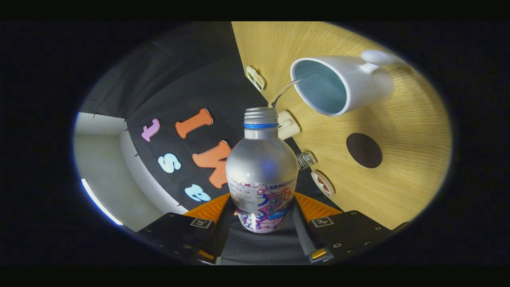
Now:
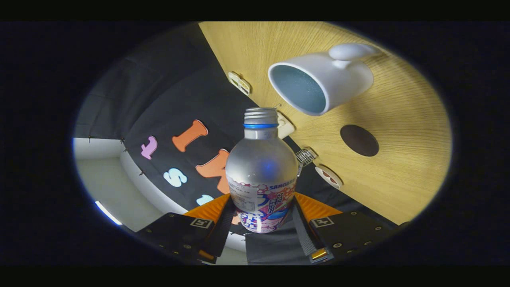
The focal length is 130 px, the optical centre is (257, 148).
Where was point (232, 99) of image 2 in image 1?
[244, 93]
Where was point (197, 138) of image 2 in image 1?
[200, 127]
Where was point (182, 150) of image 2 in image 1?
[183, 136]
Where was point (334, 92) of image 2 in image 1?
[356, 94]
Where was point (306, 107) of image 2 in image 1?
[323, 106]
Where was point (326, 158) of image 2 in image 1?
[324, 165]
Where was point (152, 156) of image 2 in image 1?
[151, 138]
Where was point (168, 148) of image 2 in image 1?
[169, 133]
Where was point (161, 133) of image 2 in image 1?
[166, 117]
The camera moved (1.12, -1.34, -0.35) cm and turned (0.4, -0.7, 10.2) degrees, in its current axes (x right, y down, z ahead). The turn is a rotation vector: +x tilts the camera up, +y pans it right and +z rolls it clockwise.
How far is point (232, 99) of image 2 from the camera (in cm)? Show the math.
In image 1: (244, 93)
Lens distortion: too large to triangulate
Depth by eye ≈ 74.7 cm
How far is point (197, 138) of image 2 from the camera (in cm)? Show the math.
In image 1: (200, 127)
Lens distortion: too large to triangulate
Depth by eye ≈ 78.6 cm
